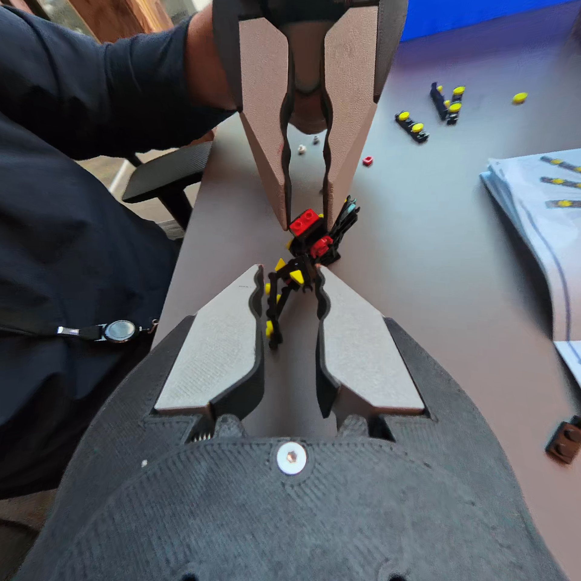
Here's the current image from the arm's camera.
The camera is separated from the spot at pixel (577,561) by 9.7cm.
In the real scene, the spot at pixel (28,300) and the spot at pixel (264,103) are separated by 25.0cm, point to point.
The spot at pixel (264,103) appears at a camera distance of 12.4cm.
Weighing the spot at pixel (411,235) against the spot at pixel (282,0) for camera distance, the nearer is the spot at pixel (282,0).
The spot at pixel (449,320) lies at roughly 14.9cm from the camera.
The distance from the camera to the spot at pixel (207,220) is 26.3cm.
The spot at pixel (577,561) and the spot at pixel (411,235) are 17.3cm apart.
